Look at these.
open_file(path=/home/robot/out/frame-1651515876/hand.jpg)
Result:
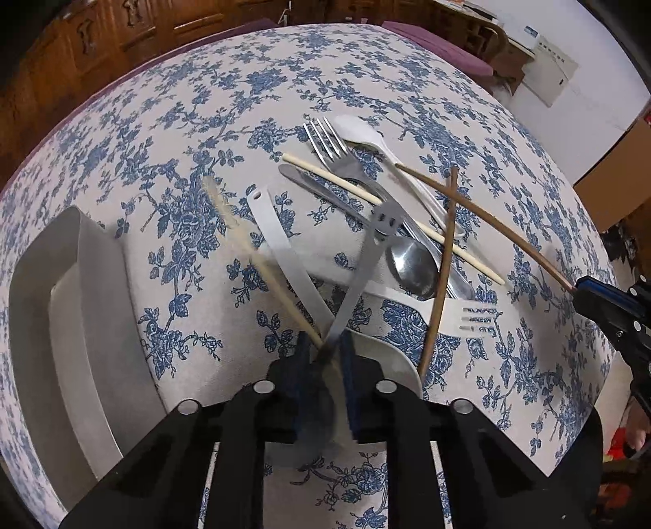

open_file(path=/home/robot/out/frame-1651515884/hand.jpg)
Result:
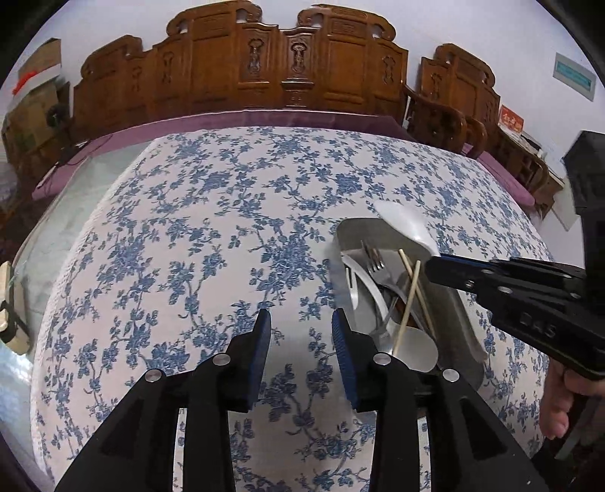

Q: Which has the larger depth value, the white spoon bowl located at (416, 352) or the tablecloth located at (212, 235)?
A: the tablecloth
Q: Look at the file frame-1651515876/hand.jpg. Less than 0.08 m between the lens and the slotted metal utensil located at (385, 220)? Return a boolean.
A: false
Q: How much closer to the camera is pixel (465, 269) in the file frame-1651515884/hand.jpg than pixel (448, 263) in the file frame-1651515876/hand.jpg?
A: 0.033 m
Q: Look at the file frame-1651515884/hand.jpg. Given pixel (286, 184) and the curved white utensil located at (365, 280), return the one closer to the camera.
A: the curved white utensil located at (365, 280)
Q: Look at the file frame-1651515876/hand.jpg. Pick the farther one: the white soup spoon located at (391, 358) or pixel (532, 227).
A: pixel (532, 227)
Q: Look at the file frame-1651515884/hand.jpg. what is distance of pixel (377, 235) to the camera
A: ~0.274 m
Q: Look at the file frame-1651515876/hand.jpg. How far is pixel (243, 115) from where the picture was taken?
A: ~0.195 m
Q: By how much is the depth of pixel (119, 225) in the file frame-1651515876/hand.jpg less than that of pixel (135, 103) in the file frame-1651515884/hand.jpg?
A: 0.694 m
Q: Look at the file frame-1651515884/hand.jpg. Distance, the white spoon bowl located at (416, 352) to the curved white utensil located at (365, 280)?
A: ~0.093 m
